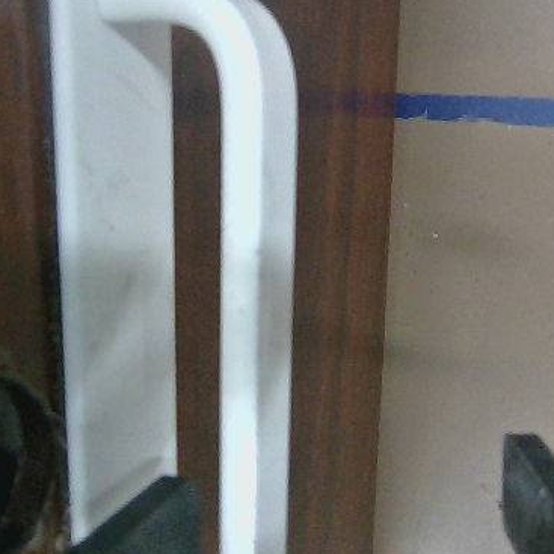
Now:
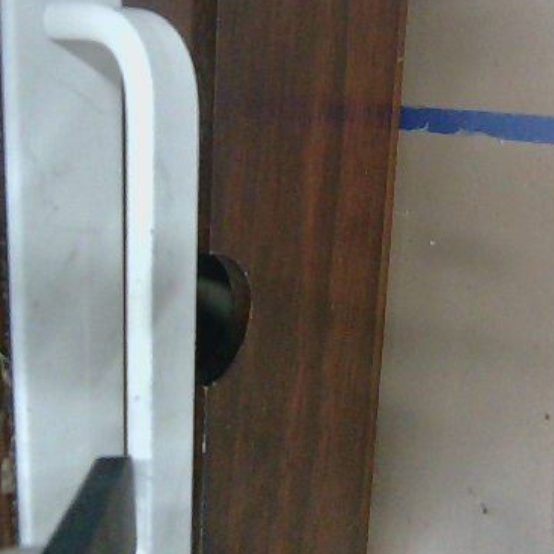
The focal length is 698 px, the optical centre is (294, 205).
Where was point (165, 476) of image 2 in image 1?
[266, 534]
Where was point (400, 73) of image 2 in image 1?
[397, 58]
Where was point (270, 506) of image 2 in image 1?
[299, 531]
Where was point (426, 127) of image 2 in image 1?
[425, 115]
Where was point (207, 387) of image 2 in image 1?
hidden
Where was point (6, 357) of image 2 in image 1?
[58, 414]
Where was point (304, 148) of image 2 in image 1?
[325, 142]
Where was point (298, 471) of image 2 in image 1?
[320, 489]
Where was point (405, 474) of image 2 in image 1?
[412, 476]
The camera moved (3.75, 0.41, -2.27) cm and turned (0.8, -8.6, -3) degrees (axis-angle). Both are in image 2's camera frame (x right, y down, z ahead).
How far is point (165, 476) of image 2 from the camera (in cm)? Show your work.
Same point in image 1: (266, 534)
Lens distortion: small
With the camera's turn undone = (266, 534) rotated by (-0.8, 8.6, 3) degrees = (354, 548)
Parallax in x = 354 − 165 = 189 px
Pixels from centre = 354 − 294 = 60 px
Depth = (focal length × move right − pixels from centre × move ahead) ÷ parallax = (698 × 3.75 − 60 × (-2.27)) ÷ 189 = (2617.5 − (-136.2)) ÷ 189 = 2753.7 ÷ 189 = 14.6 cm
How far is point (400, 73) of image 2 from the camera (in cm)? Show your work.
Same point in image 1: (397, 58)
Lens distortion: small
With the camera's turn undone = (397, 58) rotated by (-0.8, 8.6, 3) degrees = (515, 72)
Parallax in x = 515 − 400 = 115 px
Pixels from centre = 515 − 294 = 221 px
Depth = (focal length × move right − pixels from centre × move ahead) ÷ parallax = (698 × 3.75 − 221 × (-2.27)) ÷ 115 = (2617.5 − (-501.67)) ÷ 115 = 3119.17 ÷ 115 = 27.1 cm
